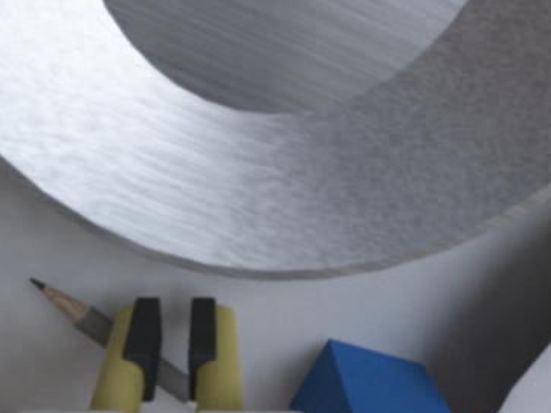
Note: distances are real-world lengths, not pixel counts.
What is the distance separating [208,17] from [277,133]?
31mm

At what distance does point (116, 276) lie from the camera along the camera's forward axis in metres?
0.120

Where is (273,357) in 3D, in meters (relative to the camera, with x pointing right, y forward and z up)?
(-0.002, 0.141, -0.051)

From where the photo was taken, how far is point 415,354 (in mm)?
146

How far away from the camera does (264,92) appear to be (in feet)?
0.316

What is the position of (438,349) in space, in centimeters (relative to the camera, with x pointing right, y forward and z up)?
(5.2, 14.6, -4.7)

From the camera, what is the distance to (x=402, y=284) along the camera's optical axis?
0.132 metres

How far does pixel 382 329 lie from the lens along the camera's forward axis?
0.140 metres

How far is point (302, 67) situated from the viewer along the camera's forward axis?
0.312 feet

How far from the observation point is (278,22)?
0.090 m

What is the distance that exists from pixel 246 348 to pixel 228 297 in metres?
0.022

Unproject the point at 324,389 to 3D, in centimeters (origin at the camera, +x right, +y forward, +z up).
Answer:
(1.4, 13.2, -5.7)

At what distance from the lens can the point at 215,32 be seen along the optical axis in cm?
8.9

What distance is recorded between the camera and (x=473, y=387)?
0.156m
